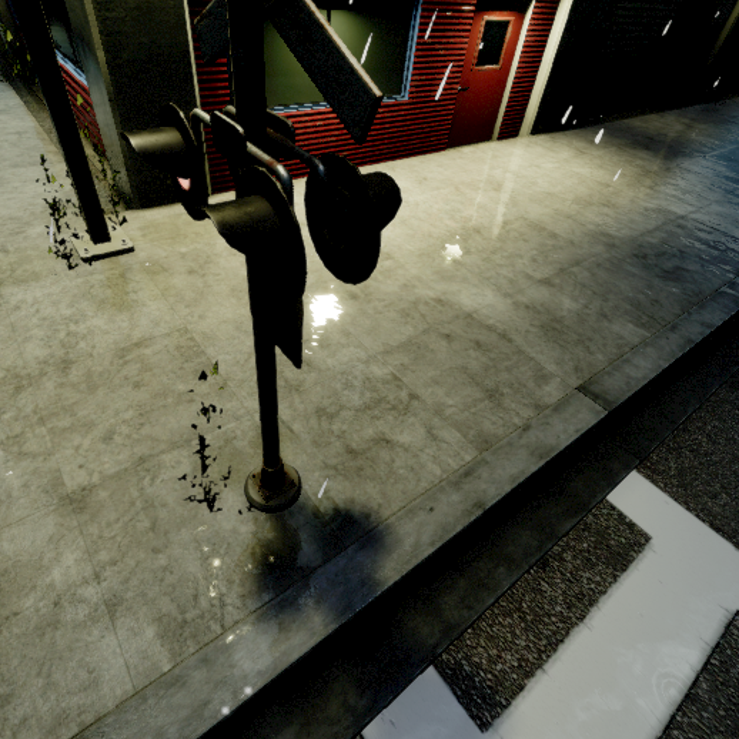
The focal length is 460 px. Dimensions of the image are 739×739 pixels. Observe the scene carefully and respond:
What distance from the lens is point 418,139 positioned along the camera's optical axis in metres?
8.05

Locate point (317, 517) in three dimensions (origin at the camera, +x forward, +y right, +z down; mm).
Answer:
(2950, -338, 943)

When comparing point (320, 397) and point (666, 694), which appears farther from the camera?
point (320, 397)

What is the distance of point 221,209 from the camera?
1.23 m

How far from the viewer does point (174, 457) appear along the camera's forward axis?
10.3 ft

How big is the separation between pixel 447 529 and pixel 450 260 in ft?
11.4

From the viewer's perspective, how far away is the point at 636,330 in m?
4.86

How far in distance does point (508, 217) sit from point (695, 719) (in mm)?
5703

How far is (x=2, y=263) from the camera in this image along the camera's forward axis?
14.8 ft

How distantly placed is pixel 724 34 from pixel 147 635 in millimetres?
18243

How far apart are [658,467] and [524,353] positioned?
1.43 m

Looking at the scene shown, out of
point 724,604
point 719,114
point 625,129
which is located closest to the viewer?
point 724,604

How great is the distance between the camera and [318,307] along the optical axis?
14.9 feet

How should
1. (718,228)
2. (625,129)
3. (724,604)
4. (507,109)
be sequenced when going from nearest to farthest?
(724,604) → (718,228) → (507,109) → (625,129)

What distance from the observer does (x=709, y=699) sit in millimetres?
2724

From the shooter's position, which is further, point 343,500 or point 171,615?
point 343,500

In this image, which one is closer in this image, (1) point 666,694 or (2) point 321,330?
(1) point 666,694

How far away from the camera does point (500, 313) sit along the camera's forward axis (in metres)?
4.82

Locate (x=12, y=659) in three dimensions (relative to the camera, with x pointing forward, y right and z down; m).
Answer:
(2.23, -1.75, 1.42)

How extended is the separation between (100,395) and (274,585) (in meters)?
2.01

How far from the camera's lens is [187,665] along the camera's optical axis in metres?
2.28

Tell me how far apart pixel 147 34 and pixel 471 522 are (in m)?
5.61

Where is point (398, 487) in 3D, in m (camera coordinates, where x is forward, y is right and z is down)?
(3.18, 0.20, 0.81)
